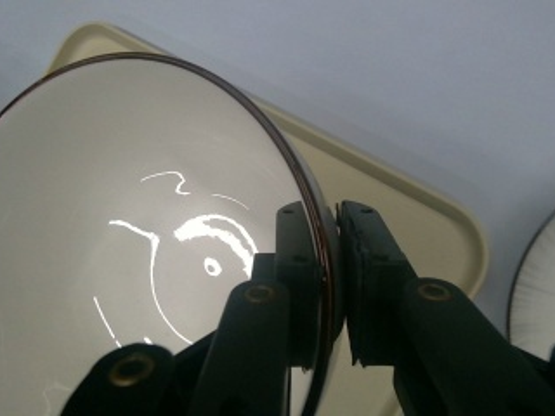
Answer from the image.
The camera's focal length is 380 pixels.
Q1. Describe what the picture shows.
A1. A dark gripper is closed around the rim of a large white bowl over a beige tray, with part of another round white object at the right edge.

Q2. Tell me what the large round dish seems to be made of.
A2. Glazed ceramic or enamel

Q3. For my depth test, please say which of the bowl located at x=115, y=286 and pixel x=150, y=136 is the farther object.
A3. Measured from the camera, the farther of the bowl located at x=115, y=286 and pixel x=150, y=136 is the bowl located at x=115, y=286.

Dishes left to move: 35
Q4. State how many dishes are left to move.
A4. There are 35 dishes left to move.

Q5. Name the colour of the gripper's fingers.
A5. The gripper's fingers are black.

